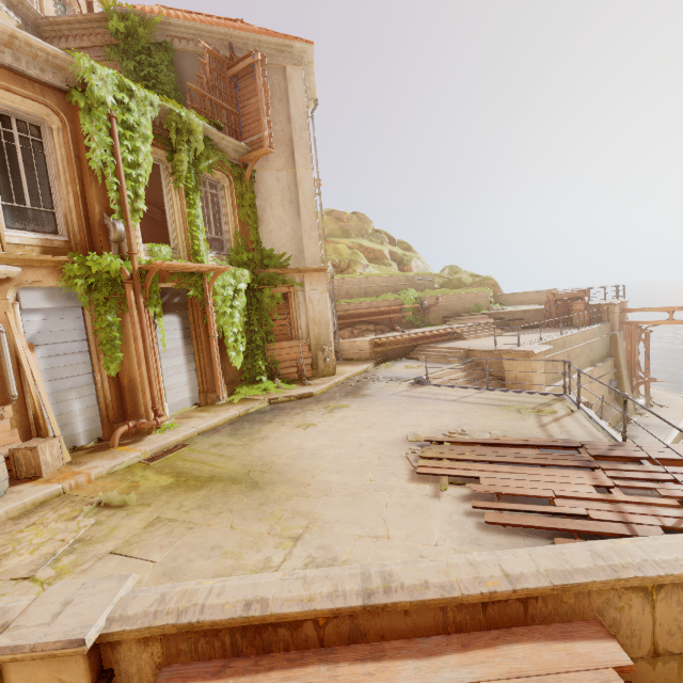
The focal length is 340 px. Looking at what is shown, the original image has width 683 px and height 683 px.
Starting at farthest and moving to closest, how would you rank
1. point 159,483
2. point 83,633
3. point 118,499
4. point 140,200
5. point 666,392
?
point 666,392
point 140,200
point 159,483
point 118,499
point 83,633

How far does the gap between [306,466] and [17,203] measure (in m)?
8.61

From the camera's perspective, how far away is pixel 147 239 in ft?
52.1

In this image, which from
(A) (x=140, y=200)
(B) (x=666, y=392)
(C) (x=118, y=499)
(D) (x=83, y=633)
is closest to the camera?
(D) (x=83, y=633)

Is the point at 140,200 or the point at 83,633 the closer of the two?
the point at 83,633

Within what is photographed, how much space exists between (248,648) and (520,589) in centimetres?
180

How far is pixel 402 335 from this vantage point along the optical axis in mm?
18078

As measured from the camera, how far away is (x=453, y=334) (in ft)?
64.6

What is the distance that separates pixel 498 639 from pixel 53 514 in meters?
6.91

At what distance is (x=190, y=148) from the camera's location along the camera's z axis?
10852mm

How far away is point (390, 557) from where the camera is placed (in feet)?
13.4

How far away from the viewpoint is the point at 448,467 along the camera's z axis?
19.3ft

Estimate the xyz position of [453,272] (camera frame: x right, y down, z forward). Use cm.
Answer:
(1047, -646, 3206)

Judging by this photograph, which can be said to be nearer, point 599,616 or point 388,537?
point 599,616

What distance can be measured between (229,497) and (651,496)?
6.32 metres

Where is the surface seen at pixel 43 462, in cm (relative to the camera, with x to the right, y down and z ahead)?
(-598, 243, 685)

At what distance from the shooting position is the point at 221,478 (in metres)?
6.48

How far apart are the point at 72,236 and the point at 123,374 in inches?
139

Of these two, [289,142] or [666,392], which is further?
[666,392]

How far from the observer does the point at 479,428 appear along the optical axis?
25.4 ft

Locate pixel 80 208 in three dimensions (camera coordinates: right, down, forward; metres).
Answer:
(-6.33, -3.22, 8.28)

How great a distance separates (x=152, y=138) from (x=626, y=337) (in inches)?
1017

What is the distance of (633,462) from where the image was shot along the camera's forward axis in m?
5.70
